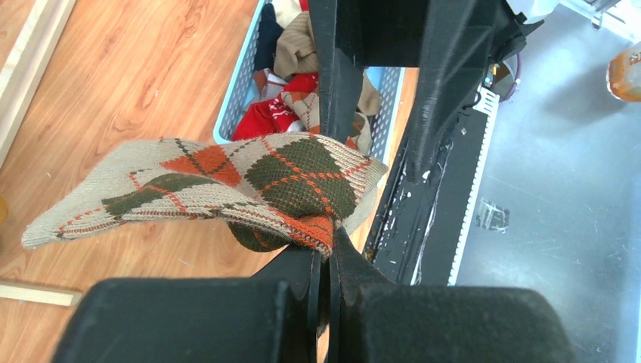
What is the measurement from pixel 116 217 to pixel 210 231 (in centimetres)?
33.1

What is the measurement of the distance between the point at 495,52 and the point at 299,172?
46.9cm

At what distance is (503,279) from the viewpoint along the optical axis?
49.9 centimetres

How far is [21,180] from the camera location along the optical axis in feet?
1.29

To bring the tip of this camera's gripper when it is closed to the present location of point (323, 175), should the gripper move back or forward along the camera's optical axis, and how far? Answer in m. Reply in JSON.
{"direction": "back", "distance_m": 0.027}

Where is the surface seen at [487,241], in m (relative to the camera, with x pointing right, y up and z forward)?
(0.252, -0.089, 0.507)

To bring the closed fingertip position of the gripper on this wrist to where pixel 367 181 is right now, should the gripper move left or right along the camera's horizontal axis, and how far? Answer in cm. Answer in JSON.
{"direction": "right", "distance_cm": 1.8}

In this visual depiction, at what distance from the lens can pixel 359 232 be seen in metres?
0.47

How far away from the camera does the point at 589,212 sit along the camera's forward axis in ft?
1.85

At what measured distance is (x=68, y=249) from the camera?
1.268 feet

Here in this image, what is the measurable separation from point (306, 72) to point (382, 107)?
0.390ft

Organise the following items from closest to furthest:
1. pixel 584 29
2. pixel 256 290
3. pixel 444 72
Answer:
1. pixel 256 290
2. pixel 444 72
3. pixel 584 29

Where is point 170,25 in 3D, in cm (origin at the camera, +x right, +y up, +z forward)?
(-23.0, 23.6, 47.8)

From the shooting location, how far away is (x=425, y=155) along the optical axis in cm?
12.5

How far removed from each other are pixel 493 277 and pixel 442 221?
11.6cm

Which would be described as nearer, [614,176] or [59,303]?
[59,303]

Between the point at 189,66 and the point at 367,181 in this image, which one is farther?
the point at 189,66

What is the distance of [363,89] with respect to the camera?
1.561 ft

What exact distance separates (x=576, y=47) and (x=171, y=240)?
82.1cm

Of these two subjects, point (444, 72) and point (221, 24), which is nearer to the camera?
point (444, 72)

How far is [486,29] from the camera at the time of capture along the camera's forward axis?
0.15m

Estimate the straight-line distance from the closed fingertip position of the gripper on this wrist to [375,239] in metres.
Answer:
0.34

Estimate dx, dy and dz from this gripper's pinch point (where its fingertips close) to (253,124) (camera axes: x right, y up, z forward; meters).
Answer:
(-0.092, 0.096, 0.267)

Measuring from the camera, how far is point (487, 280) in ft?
1.62

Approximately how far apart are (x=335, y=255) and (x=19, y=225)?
46.3 cm

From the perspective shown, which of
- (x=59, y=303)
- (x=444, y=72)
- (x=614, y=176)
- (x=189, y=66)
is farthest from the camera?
(x=614, y=176)

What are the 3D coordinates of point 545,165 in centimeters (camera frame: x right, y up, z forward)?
(38.4, 3.5, 56.7)
